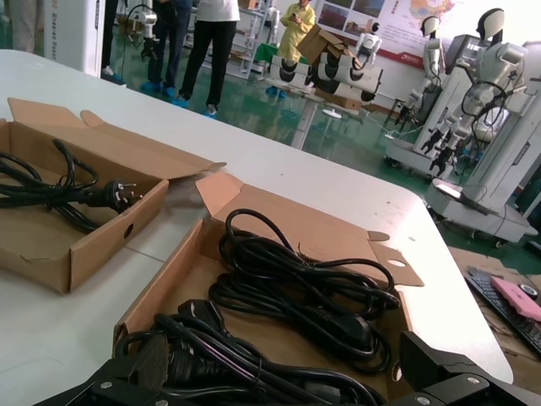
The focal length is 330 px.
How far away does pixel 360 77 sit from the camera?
1611mm

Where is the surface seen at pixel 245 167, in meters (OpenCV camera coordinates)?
(-0.053, -0.074, 0.661)

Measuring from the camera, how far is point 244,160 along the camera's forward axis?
2.270ft

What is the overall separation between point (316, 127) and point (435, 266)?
313.0 centimetres

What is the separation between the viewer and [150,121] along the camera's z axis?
28.47 inches

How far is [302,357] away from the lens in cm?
31.9

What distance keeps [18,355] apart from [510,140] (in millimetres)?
2473

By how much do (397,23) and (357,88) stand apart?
3403mm

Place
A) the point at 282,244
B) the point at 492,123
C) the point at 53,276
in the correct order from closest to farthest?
the point at 53,276 < the point at 282,244 < the point at 492,123

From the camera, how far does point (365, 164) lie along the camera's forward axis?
2.91 metres

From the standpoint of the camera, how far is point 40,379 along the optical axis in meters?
0.24

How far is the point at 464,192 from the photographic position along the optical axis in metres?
2.25

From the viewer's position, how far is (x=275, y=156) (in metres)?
0.76

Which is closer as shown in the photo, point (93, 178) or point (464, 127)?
point (93, 178)

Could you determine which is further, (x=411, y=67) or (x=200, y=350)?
(x=411, y=67)

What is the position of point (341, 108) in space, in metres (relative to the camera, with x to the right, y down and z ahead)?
(0.347, -0.484, 1.664)

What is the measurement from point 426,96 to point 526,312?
2.68m

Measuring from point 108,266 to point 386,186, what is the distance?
0.66 m

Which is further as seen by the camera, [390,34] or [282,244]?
[390,34]

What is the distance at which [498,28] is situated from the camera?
2.55 metres

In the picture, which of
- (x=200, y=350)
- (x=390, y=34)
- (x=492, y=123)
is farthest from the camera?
(x=390, y=34)

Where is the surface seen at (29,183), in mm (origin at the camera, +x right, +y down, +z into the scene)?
(-284, -25, 383)

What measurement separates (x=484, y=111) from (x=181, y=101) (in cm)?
232.8
